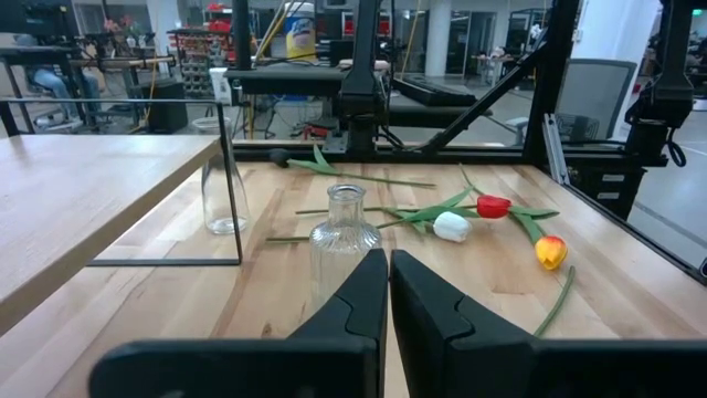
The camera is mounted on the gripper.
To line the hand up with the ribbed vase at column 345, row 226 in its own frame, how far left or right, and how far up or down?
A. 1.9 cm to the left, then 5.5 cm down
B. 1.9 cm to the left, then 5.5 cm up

A.

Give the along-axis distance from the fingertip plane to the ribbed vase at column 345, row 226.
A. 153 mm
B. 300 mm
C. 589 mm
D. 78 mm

A.

